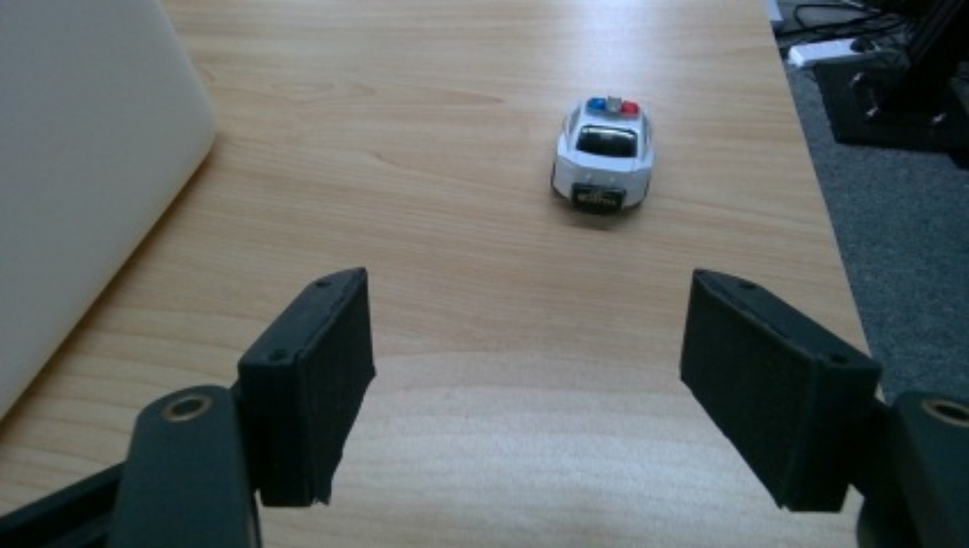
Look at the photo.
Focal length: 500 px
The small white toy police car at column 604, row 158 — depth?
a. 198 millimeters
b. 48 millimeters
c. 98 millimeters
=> a
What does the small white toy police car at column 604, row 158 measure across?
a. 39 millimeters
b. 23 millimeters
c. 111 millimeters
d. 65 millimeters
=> a
